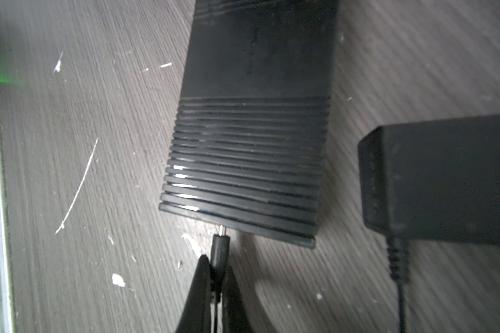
The separation between the fingertips and the black block-shaped power adapter @ column 431, row 178 measures 3.5 inches.
